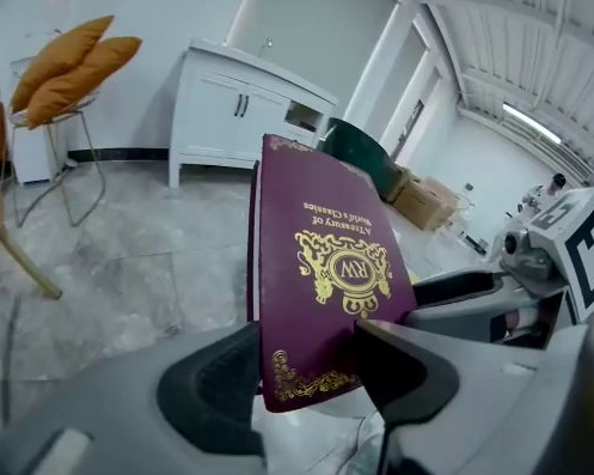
Tell me how much more distant the spot at pixel (464, 202) is than the spot at pixel (233, 104). No need to be exact.
217 cm
Is it more than 150 cm from the camera to the white sideboard at pixel (246, 111)? True or false?
false
From the camera, how far is the spot at pixel (283, 172)? No need to be exact.
12 cm
Which is the closer of the two, the spot at pixel (433, 193) or the spot at pixel (305, 332)?
the spot at pixel (305, 332)
